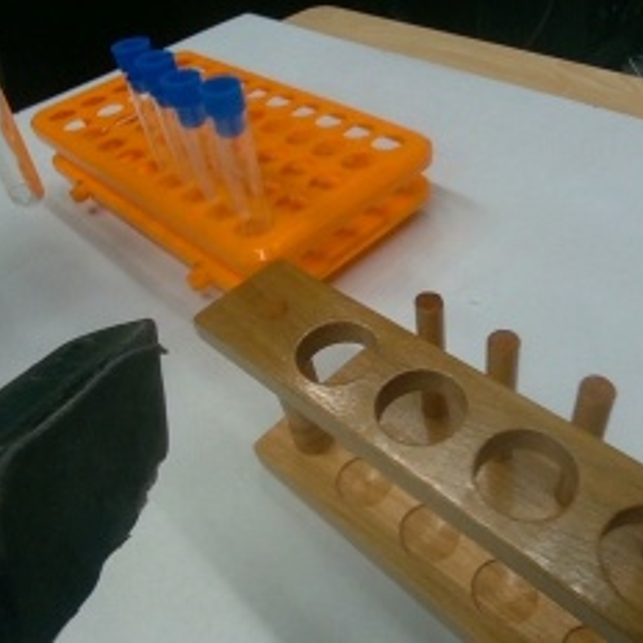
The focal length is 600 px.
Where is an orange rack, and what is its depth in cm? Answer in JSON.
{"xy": [345, 162], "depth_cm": 31.0}
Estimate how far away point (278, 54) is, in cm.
53.8
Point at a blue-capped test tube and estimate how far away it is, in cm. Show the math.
Location: (234, 148)
Endpoints: (218, 75), (254, 232)
Size in pixels = sqrt((254 - 218)^2 + (232 - 75)^2) = 161 px
Real size ≈ 6.6 cm
Distance = focal length * real size / size in pixels = 600 * 6.6 / 161 = 24.6 cm
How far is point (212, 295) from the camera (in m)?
0.316
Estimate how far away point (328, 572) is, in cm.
20.7
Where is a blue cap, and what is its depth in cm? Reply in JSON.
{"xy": [223, 87], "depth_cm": 22.4}
